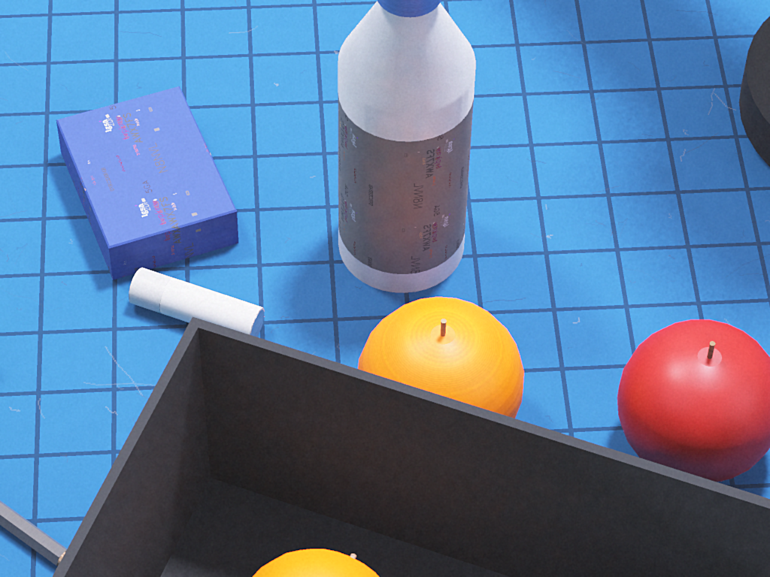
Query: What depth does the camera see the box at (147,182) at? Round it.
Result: 116 centimetres
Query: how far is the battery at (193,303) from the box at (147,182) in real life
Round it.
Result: 7 centimetres
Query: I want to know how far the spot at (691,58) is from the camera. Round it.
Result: 125 centimetres
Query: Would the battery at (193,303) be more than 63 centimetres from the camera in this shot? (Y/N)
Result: Y
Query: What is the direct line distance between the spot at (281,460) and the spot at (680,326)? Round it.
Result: 19 centimetres
